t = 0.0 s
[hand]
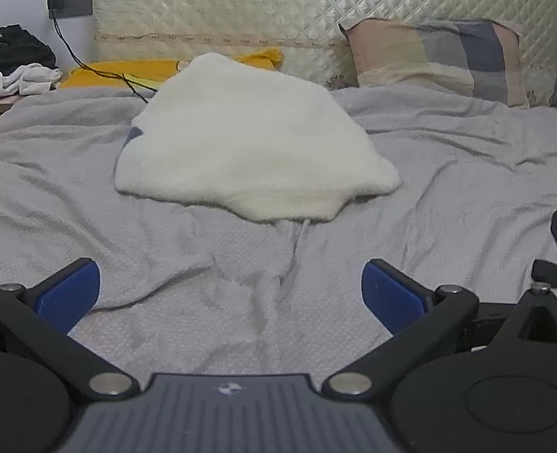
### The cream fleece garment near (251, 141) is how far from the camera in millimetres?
About 665 mm.

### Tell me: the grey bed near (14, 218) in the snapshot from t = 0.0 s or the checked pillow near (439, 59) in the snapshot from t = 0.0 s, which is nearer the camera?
The grey bed.

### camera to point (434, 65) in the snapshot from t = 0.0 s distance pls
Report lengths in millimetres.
About 1161 mm.

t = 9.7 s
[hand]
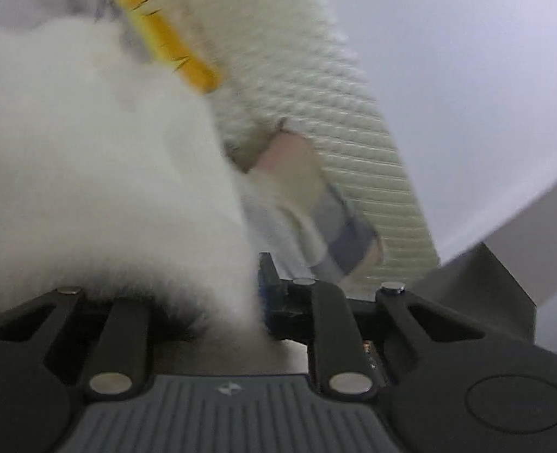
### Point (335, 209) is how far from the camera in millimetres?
About 1347 mm.

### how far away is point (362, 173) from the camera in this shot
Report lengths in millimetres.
About 1419 mm.

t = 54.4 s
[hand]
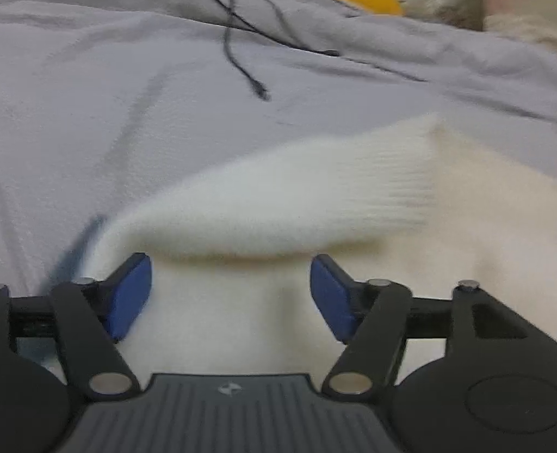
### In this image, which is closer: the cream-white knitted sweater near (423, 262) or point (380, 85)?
The cream-white knitted sweater near (423, 262).

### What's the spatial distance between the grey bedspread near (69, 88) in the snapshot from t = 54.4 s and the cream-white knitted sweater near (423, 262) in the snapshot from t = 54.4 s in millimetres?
About 324 mm.

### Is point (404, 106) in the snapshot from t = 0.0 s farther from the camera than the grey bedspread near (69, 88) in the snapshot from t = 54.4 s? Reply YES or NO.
YES.

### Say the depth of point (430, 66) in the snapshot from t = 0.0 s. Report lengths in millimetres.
About 1157 mm.

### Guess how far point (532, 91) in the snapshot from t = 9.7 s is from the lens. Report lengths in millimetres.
About 1525 mm.

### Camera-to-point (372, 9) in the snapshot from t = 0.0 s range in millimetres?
About 1218 mm.

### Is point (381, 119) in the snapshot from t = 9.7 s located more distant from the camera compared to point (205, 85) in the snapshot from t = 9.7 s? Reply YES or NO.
YES.

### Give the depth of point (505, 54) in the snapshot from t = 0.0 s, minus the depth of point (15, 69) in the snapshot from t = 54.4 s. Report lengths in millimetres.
891 mm.

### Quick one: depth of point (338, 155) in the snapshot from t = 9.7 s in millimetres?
About 1366 mm.

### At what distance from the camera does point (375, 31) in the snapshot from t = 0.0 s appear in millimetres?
About 1159 mm.

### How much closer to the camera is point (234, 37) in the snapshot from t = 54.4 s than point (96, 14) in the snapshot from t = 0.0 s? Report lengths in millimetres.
666 mm.

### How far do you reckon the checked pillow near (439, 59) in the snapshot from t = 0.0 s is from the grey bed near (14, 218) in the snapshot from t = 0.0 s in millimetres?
About 1236 mm.

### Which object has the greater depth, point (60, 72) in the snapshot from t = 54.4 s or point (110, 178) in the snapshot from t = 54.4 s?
Point (60, 72) in the snapshot from t = 54.4 s.

